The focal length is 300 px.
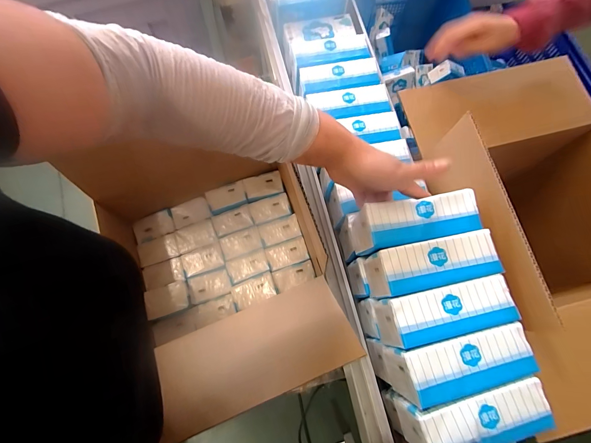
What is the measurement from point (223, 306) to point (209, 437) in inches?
40.72

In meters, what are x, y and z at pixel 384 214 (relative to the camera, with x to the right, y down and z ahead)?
(0.108, -0.008, 0.373)

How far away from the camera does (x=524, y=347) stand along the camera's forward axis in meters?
0.34

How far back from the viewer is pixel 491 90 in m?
0.55

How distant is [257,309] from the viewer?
471 millimetres

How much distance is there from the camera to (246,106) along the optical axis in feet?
0.98

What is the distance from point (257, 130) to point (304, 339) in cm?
27.8

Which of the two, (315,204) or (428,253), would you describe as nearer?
(428,253)

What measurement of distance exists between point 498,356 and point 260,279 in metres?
0.40

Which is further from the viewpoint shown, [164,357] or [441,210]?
[164,357]

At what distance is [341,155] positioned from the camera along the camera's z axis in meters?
0.34

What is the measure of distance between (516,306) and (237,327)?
358 millimetres

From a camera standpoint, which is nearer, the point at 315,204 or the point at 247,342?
the point at 247,342

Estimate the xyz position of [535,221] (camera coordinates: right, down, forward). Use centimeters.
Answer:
(54.7, 0.1, 70.7)

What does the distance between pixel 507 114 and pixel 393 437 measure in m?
0.56

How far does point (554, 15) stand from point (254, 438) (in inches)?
60.90

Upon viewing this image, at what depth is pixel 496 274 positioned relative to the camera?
0.36 meters

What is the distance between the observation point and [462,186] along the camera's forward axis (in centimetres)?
39.6

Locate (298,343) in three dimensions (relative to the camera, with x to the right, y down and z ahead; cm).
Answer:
(0.3, 16.5, 40.9)

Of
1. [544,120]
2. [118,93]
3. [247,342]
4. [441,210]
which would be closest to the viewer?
[118,93]

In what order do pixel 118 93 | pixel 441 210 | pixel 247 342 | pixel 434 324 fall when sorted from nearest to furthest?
pixel 118 93, pixel 434 324, pixel 441 210, pixel 247 342

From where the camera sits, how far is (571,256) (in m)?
0.66

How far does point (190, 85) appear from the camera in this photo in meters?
0.27
